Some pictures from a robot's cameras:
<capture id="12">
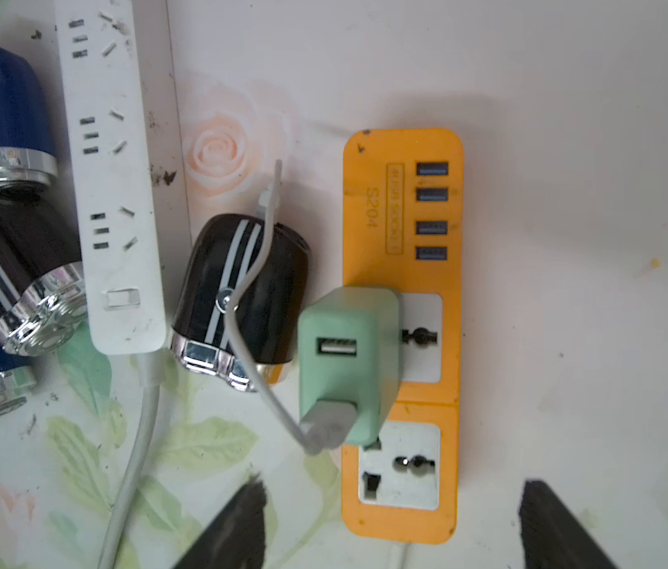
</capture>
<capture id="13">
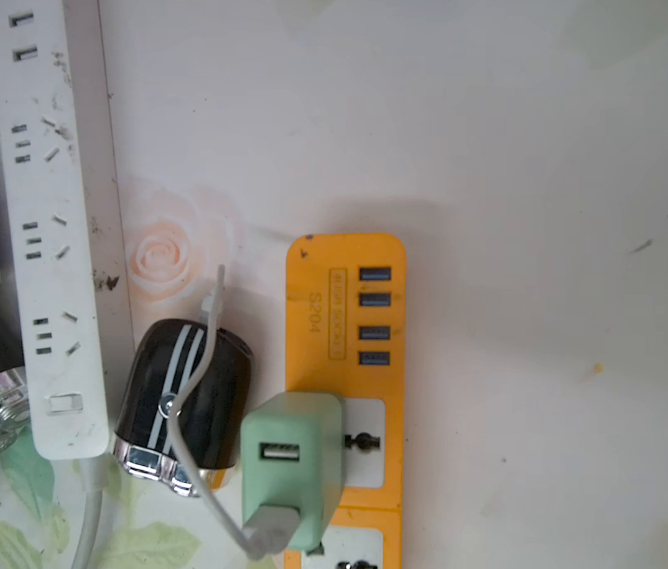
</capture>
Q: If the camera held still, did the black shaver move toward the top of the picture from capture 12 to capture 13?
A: No
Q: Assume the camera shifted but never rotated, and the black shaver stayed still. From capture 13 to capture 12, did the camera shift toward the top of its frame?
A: No
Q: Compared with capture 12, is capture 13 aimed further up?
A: Yes
